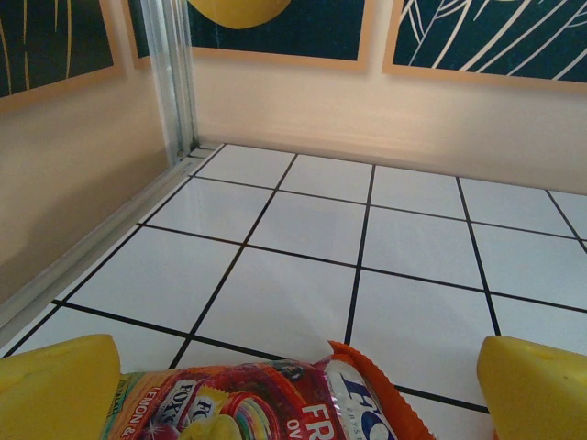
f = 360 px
Question: What distance is the red candy packet at (x=266, y=403) from the camera at? Give it in m.
Answer: ~0.157 meters

Question: What's the distance to pixel (x=143, y=335) from the camera position? Give it in m.
Answer: ~0.237 meters

Question: Pixel (x=350, y=88) farther than pixel (x=399, y=324) by? Give it in m.
Answer: ~0.198 meters

Question: Quick one: depth of pixel (x=532, y=21)? Give it in m.
Answer: ~0.374 meters

Question: What is the range offset of pixel (x=73, y=218) behind pixel (x=280, y=386)? Give it in m.
Answer: ~0.194 meters

